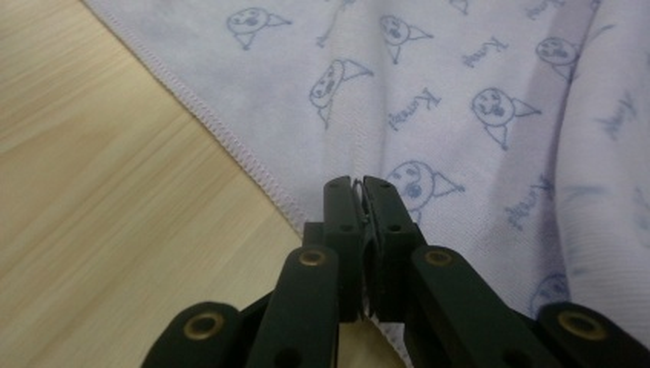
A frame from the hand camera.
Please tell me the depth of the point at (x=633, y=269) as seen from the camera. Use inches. About 3.8 inches.
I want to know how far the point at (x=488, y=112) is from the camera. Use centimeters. About 14.9 centimeters.
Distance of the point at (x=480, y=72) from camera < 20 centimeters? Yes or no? Yes.
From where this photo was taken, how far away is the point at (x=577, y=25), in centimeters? About 18.7 centimeters.
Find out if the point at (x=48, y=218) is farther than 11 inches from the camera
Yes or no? No.
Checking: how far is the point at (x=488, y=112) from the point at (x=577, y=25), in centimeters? About 9.9 centimeters.
